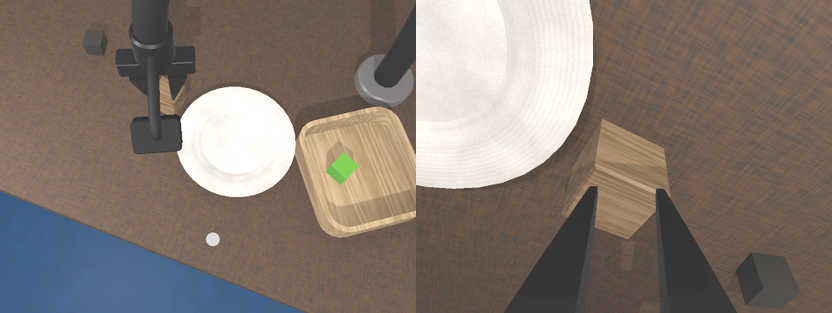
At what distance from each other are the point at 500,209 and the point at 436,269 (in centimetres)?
11.8

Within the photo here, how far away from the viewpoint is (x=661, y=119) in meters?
0.156

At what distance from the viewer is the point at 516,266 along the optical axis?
255 millimetres

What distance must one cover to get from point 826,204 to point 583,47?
18.7cm

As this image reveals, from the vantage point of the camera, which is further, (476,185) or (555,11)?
(476,185)

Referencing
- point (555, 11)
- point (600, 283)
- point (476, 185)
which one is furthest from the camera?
point (600, 283)

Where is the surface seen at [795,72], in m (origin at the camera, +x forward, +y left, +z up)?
(0.137, -0.082, 0.040)

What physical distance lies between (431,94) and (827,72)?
0.195 m

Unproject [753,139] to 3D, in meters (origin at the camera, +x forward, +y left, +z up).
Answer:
(0.162, -0.073, 0.010)

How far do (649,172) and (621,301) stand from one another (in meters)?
0.206

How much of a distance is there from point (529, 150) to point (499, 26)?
0.061 metres

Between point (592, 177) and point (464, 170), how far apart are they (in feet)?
0.282

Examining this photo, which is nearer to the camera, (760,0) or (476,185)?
(760,0)

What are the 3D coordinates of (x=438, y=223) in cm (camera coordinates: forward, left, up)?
(21.9, 14.1, -5.1)

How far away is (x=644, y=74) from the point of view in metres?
0.140

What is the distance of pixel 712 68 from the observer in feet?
0.451

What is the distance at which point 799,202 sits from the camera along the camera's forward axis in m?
0.193

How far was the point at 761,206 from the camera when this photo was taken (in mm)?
197

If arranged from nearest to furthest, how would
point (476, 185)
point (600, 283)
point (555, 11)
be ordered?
point (555, 11) → point (476, 185) → point (600, 283)

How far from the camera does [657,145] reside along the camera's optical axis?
166 millimetres

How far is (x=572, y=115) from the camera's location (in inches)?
5.45

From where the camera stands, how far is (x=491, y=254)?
0.800 feet
